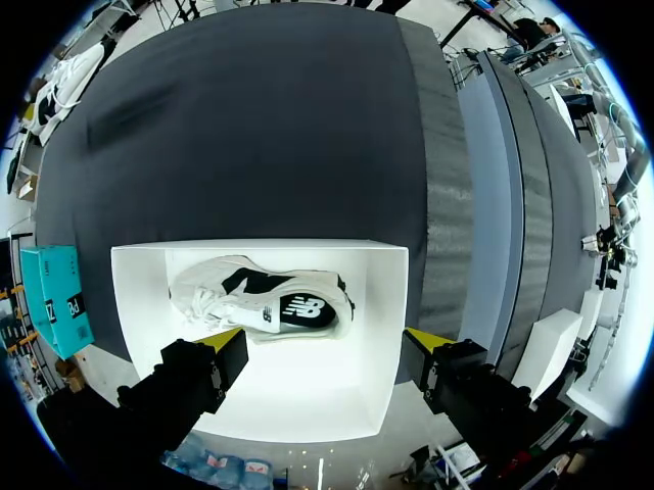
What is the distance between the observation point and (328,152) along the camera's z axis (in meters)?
0.34

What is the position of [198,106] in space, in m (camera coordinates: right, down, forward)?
(-0.247, -0.281, 0.298)

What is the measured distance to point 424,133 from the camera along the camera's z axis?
1.149ft

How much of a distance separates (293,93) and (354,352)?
497 millimetres

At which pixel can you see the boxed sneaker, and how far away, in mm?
(255, 302), 256 mm

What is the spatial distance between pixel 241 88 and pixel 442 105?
425 millimetres

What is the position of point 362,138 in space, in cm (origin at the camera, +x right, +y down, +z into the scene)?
(6.5, -19.6, 33.9)

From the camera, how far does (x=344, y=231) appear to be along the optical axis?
1.149ft

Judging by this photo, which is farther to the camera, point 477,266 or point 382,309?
point 477,266

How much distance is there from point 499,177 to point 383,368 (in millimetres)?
541

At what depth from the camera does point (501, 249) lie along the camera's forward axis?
1.460 feet

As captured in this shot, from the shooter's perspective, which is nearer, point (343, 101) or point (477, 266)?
point (343, 101)

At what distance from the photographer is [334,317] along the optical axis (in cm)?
31.1

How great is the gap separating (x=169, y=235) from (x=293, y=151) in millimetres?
269

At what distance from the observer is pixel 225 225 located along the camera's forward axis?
329 mm

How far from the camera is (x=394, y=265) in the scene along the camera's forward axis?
24.5cm

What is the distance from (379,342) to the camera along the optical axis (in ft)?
0.96

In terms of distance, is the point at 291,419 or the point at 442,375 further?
the point at 291,419
